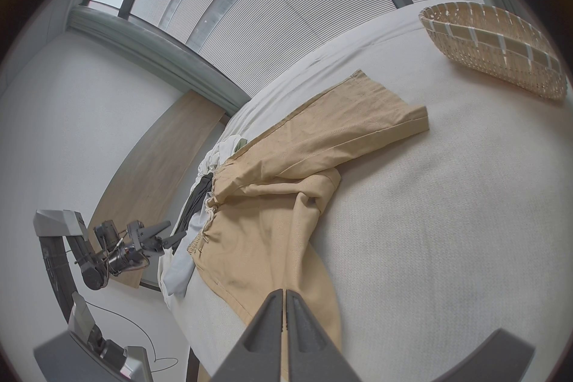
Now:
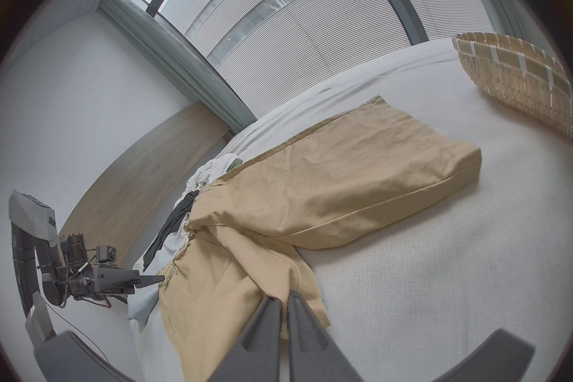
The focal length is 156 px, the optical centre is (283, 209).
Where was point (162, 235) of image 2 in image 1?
[185, 218]
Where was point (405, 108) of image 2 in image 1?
[381, 80]
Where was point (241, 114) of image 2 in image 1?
[234, 95]
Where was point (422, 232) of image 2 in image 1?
[386, 170]
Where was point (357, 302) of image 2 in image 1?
[348, 217]
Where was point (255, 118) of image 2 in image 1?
[248, 97]
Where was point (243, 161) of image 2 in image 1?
[248, 140]
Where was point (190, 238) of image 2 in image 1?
[215, 212]
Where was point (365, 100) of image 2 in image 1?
[349, 74]
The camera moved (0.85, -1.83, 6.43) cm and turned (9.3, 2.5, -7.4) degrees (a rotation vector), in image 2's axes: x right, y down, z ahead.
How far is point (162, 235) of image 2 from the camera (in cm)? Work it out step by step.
Match in image 1: (185, 218)
Lens distortion: too large to triangulate
Estimated depth ≈ 40.2 cm
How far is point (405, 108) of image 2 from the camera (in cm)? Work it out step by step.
Match in image 1: (381, 80)
Lens distortion: too large to triangulate
Estimated depth ≈ 16.0 cm
